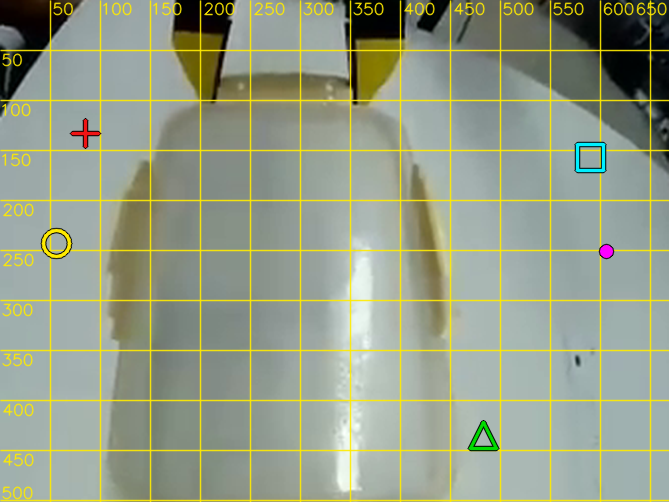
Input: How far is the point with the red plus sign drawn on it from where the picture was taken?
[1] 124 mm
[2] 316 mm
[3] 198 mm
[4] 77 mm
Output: 2
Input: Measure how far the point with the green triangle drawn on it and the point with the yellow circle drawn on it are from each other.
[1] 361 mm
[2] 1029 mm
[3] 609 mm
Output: 1
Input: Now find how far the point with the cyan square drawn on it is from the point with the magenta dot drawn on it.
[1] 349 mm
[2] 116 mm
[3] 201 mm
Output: 3
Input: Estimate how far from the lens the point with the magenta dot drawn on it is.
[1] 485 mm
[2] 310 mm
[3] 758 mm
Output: 1
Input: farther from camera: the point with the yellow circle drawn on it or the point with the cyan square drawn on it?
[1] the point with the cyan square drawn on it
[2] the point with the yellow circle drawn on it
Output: 1
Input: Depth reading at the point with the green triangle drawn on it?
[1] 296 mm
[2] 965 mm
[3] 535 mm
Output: 1
